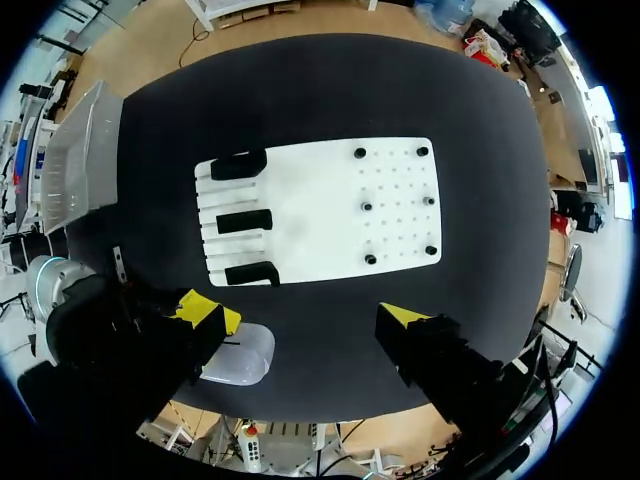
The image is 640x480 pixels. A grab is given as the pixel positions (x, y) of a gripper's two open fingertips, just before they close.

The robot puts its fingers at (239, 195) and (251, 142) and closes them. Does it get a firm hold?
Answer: Yes

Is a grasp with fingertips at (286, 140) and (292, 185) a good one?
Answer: No

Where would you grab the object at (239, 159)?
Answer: [[242, 149], [245, 188]]

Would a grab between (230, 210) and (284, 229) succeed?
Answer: No

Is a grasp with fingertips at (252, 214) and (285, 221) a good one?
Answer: No

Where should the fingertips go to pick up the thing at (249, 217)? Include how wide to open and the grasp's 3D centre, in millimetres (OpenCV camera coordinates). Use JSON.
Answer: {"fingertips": [[246, 201], [251, 238]], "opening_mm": 41, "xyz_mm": [-64, -14, 227]}

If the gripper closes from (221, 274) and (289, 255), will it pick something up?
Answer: Yes

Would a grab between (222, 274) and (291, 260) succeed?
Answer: Yes

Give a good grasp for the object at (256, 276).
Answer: [[252, 253], [259, 287]]

